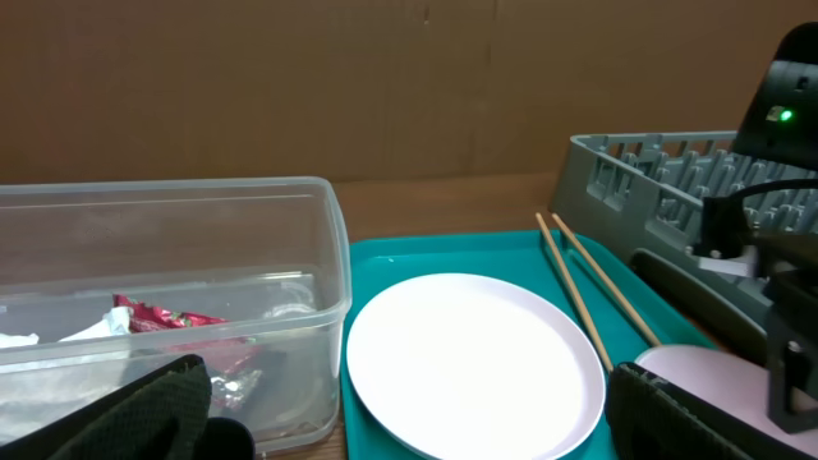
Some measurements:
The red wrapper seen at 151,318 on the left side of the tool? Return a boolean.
true
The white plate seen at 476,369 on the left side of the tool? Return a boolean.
false
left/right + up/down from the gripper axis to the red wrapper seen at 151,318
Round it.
17 cm left / 10 cm down
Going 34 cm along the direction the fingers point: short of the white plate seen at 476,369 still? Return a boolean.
false
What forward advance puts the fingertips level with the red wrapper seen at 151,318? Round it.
15 cm
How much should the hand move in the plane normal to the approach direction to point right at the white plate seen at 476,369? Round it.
5 cm right / 16 cm down
